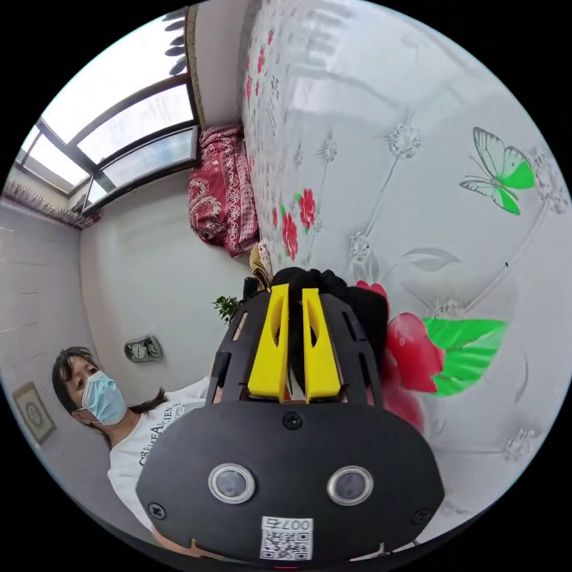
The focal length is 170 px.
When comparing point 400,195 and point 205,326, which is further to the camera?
point 205,326

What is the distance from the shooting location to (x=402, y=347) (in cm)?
10.7

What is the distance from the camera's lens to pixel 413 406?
0.300ft

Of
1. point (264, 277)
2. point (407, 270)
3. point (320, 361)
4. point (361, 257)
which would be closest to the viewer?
point (320, 361)

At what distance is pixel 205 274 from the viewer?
53.13 inches

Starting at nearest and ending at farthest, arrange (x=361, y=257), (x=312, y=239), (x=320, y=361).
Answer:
(x=320, y=361), (x=361, y=257), (x=312, y=239)

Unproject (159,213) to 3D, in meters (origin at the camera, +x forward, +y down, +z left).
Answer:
(1.209, -0.746, 1.183)

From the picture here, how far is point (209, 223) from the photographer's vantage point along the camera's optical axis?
39.82 inches

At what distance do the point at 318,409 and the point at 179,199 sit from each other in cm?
181.6

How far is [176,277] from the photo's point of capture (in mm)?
1291

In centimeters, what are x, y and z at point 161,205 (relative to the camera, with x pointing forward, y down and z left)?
(120.5, -83.3, 117.9)

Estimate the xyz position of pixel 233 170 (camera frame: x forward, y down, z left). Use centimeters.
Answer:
(90.9, -81.6, 33.9)

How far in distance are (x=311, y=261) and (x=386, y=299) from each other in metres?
0.156

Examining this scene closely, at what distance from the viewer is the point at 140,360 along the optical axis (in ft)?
3.944

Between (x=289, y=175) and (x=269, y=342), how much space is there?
316 mm

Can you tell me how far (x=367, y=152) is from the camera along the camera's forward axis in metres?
0.096

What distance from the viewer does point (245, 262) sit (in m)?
1.413

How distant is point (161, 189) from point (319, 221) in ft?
6.020

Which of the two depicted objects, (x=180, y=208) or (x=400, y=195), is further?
(x=180, y=208)

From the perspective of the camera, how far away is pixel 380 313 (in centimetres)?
12.0

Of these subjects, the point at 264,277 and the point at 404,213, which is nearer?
the point at 404,213

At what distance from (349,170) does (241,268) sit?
1.360 m

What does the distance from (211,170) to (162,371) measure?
1.809 meters
